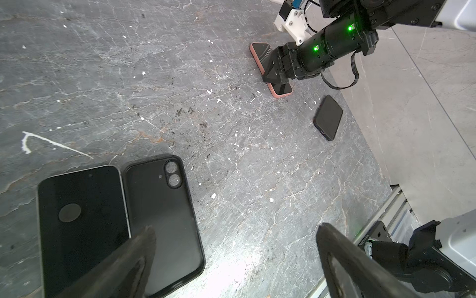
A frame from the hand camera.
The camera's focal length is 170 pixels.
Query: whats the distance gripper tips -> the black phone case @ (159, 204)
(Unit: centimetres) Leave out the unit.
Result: 16.5
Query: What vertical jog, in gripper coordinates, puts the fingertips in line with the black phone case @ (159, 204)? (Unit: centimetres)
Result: down by 8.0
